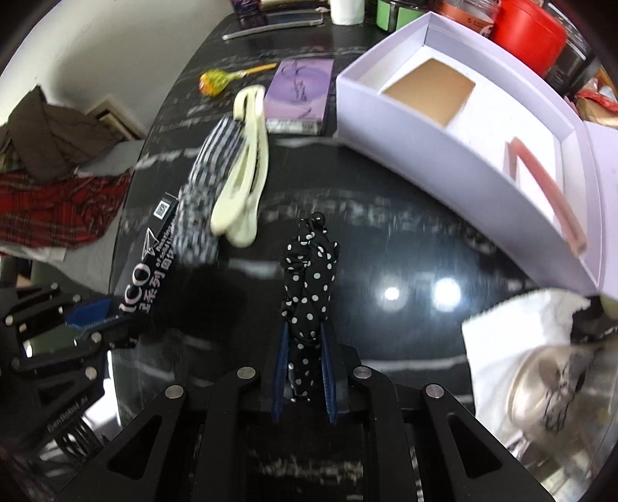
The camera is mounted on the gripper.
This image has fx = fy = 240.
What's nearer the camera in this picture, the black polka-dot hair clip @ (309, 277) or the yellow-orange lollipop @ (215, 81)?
The black polka-dot hair clip.
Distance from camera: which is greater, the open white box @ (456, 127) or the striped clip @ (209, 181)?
The open white box sits farther back.
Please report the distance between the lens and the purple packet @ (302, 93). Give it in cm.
15.0 centimetres from the camera.
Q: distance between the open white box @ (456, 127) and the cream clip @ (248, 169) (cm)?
17.2 centimetres
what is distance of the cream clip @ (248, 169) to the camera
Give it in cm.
Its depth is about 12.7 centimetres.
